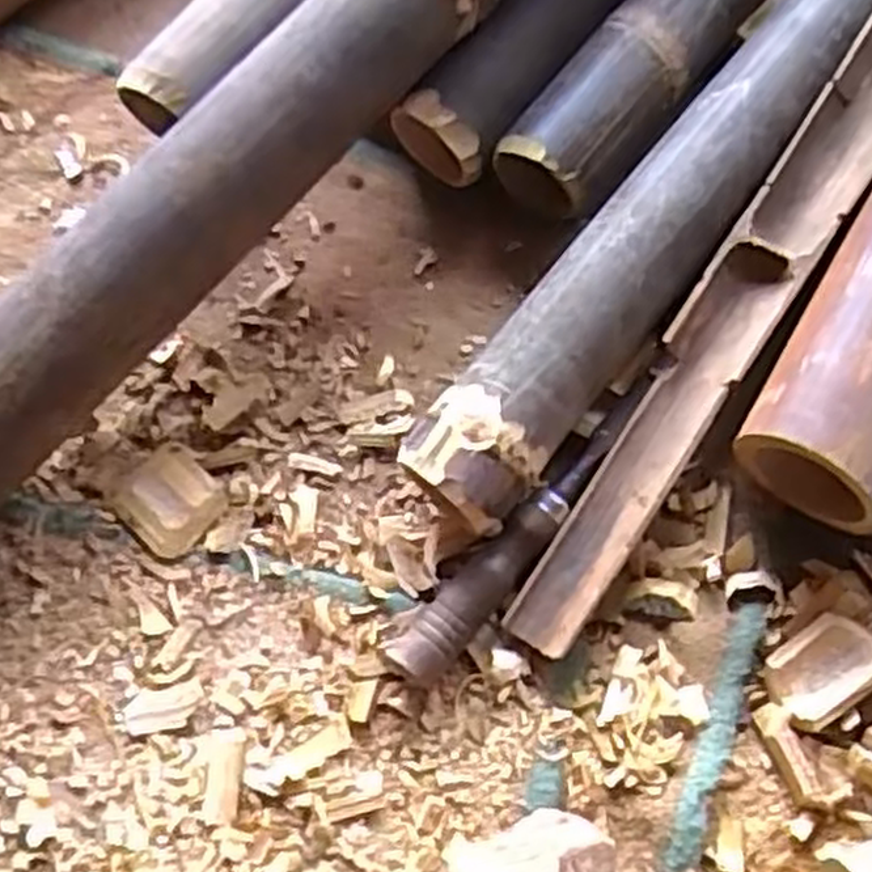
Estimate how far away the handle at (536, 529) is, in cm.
49.0
